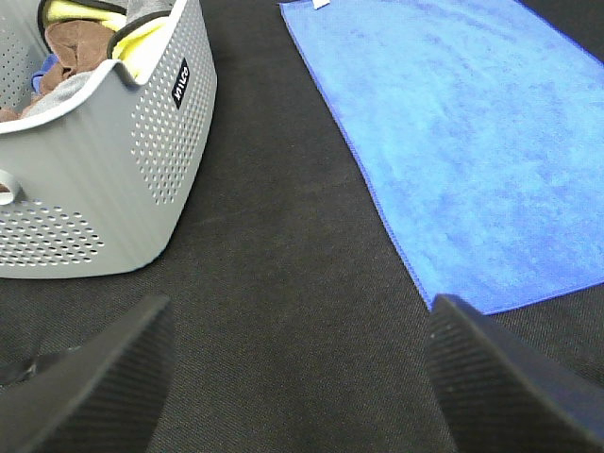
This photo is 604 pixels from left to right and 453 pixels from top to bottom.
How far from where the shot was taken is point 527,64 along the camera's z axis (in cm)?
57.0

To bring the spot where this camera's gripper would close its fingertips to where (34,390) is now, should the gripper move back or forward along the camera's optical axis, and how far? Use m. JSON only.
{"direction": "back", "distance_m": 0.046}

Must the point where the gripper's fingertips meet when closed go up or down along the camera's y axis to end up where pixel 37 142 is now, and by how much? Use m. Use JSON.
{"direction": "up", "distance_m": 0.074}

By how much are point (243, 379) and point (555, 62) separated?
20.01 inches

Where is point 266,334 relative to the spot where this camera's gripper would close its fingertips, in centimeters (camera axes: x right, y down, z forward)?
(-2.8, 7.5, 26.7)

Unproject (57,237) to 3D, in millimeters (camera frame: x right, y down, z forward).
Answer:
(-204, 26, 394)

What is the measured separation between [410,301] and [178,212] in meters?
0.24

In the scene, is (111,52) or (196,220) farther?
(111,52)

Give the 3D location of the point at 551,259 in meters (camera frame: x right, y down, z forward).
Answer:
(0.213, 0.045, 0.398)

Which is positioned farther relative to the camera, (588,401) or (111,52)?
(111,52)

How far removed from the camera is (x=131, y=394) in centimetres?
9.4

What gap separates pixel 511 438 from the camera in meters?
0.08

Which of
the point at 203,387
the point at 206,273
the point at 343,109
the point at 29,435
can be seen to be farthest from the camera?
the point at 343,109

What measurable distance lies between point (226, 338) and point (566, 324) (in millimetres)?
268

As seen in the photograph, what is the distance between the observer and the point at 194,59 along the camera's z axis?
516 mm

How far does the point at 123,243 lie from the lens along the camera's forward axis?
0.41 metres

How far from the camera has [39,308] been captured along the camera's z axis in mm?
435

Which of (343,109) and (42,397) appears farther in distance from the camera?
(343,109)

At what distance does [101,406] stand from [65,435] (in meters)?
0.01

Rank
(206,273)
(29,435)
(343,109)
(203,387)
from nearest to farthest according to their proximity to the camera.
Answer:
(29,435), (203,387), (206,273), (343,109)

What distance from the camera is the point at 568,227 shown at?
41.6 centimetres

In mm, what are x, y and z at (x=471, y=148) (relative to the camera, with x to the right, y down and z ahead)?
(181, -60, 494)

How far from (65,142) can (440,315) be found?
0.30m

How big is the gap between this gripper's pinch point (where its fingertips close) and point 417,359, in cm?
26.8

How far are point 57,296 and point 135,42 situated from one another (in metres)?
0.33

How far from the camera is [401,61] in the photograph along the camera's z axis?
0.61 m

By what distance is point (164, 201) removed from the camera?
437 mm
